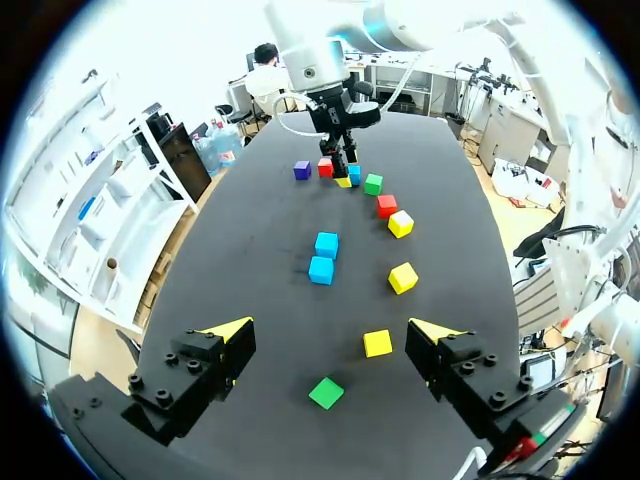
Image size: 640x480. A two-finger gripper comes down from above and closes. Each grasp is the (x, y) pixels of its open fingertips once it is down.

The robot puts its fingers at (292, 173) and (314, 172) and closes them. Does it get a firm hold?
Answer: Yes

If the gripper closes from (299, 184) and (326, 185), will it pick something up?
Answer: No

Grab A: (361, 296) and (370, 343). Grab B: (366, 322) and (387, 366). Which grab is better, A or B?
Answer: B

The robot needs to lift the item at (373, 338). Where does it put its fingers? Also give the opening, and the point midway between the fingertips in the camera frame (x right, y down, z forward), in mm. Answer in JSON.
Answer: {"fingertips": [[356, 348], [395, 340]], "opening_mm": 54, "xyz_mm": [62, 134, 254]}

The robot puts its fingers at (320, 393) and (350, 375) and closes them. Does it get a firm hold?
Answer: No

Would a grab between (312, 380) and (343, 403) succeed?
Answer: Yes

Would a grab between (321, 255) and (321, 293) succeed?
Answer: No

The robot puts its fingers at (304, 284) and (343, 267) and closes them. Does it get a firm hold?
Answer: Yes

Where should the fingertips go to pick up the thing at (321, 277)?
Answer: [[305, 272], [340, 274]]

